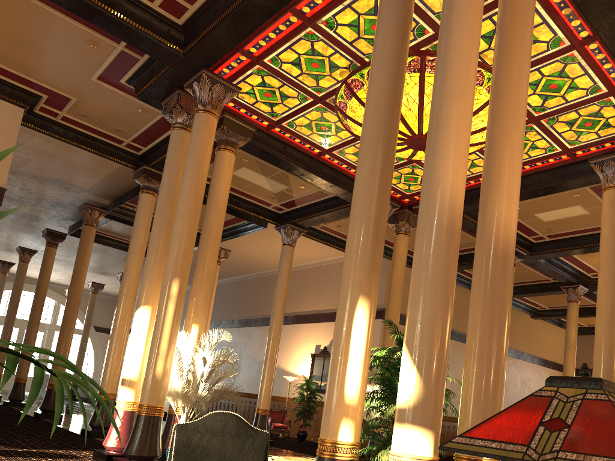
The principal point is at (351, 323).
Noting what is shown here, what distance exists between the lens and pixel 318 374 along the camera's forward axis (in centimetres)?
1754

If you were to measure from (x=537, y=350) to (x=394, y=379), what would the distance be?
19.3 metres

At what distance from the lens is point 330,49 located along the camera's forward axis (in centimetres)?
746

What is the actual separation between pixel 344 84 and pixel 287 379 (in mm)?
11078

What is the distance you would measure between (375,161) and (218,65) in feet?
15.5

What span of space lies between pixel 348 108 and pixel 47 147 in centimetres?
794

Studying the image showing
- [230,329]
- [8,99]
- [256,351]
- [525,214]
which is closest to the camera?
[8,99]

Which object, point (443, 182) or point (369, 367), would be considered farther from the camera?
point (369, 367)

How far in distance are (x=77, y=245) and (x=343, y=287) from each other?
19.7 meters

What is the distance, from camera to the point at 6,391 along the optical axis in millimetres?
27330

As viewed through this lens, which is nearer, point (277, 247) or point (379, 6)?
point (379, 6)

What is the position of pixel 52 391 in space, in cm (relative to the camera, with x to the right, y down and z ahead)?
(-781, 180, 1381)

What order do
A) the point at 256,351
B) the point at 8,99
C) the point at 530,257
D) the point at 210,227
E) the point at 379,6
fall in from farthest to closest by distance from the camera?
the point at 256,351, the point at 530,257, the point at 8,99, the point at 210,227, the point at 379,6

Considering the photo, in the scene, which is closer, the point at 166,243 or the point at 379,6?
the point at 379,6

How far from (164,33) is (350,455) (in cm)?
655

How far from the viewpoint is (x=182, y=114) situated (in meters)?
8.49

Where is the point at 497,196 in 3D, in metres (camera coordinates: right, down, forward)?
(1.31, -1.13, 4.63)

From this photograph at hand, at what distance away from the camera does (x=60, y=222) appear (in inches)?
709

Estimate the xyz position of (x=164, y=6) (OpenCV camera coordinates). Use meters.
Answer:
(-2.54, -4.27, 7.02)

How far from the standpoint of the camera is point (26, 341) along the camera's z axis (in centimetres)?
1701

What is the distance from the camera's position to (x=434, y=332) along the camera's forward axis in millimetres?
3853

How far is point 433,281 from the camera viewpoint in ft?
12.8

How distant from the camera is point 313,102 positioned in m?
8.79
